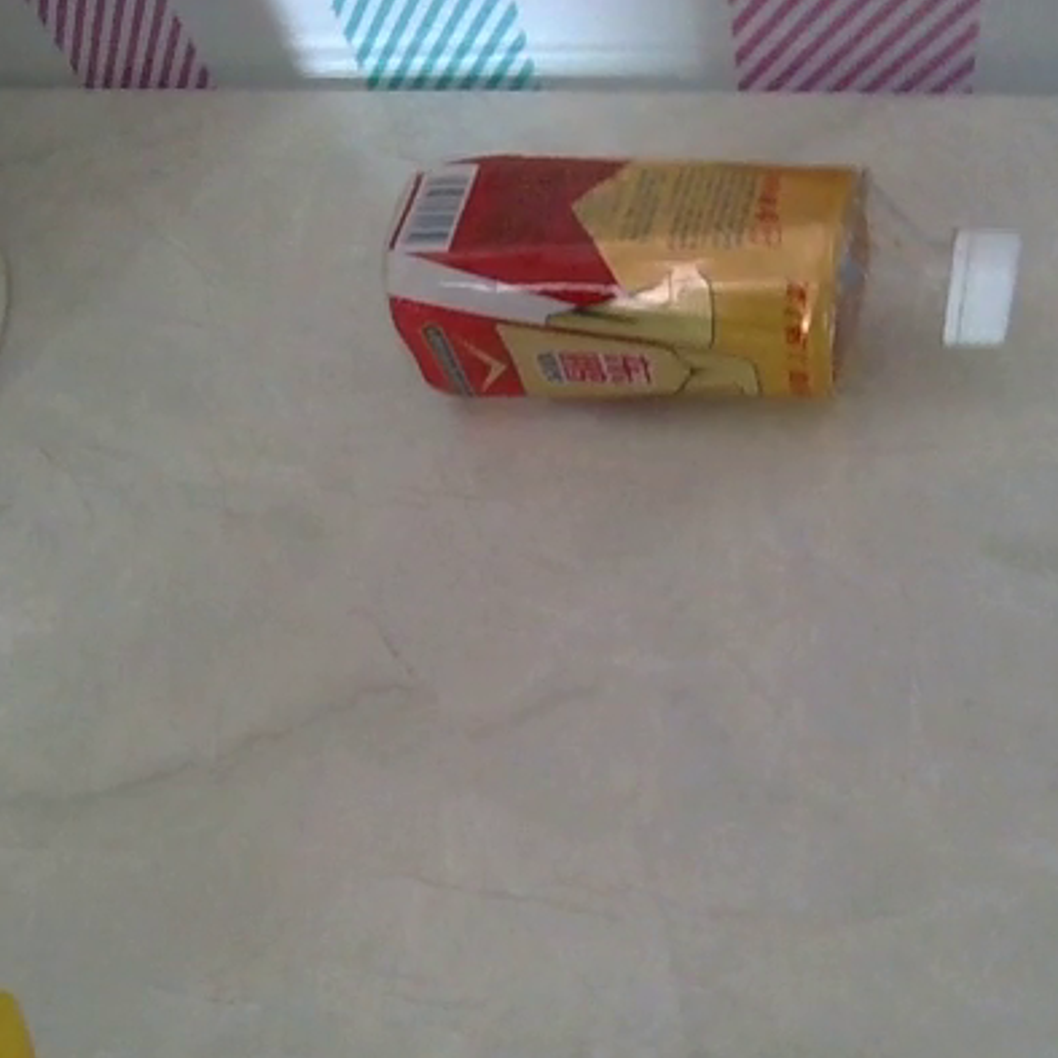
1. Tell me the width of the white cap at (984, 256) in the real world. Use millimeters. No need to be exact.
17 mm
2. i need the depth for the white cap at (984, 256)
Use millimeters. No need to be exact.
282 mm
3. Next: overall length of the white cap at (984, 256). Use millimeters. No need to be exact.
30 mm
